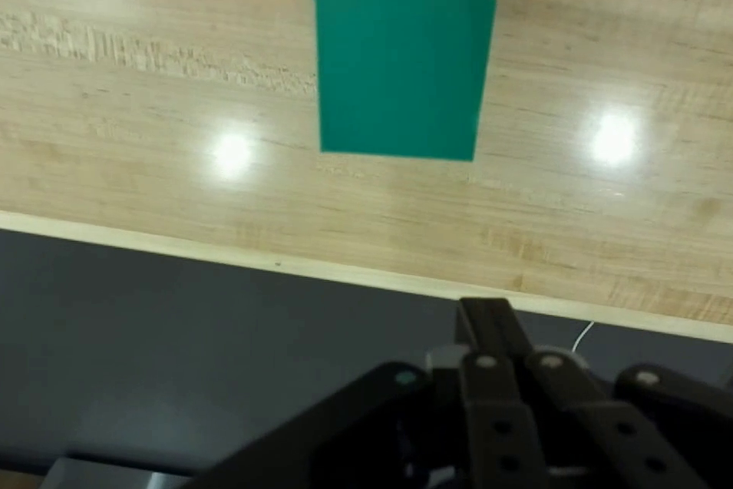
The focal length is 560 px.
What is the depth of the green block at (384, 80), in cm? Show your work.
Real span ≈ 4.3 cm
Endpoints: (318, 80), (484, 80)
Span in the image = 484 − 318 = 166 px
Depth = focal length × real span ÷ span in the image = 560 × 4.3 ÷ 166 = 14.5 cm
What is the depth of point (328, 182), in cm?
40.7
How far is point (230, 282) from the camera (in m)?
1.671
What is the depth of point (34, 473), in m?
2.395
